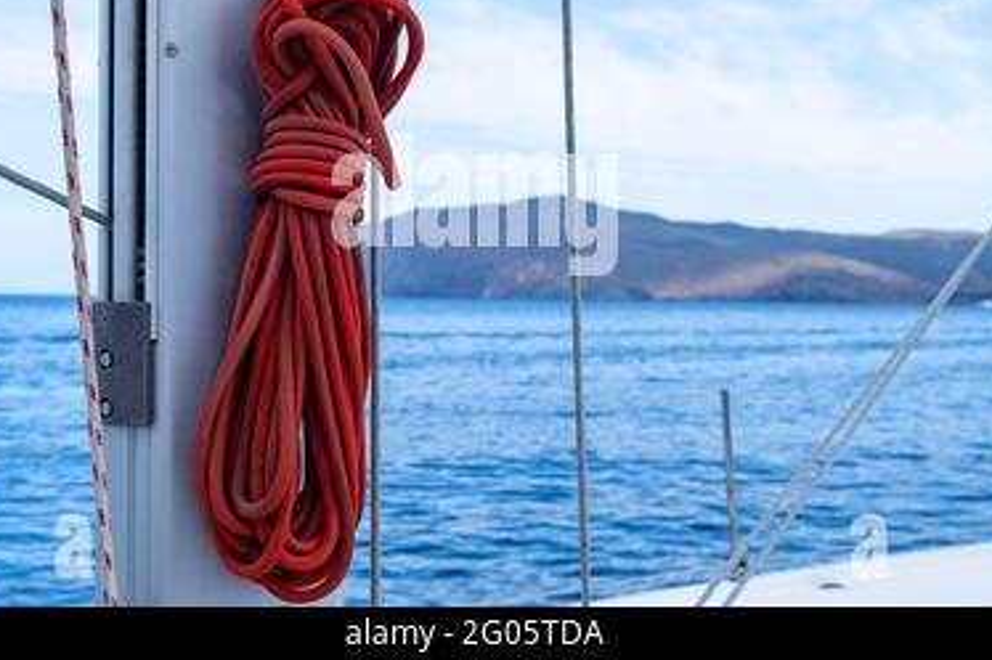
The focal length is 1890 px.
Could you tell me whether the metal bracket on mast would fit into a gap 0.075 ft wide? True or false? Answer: false
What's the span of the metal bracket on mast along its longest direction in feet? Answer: 0.3 ft
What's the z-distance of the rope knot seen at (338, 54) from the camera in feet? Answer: 4.6 ft
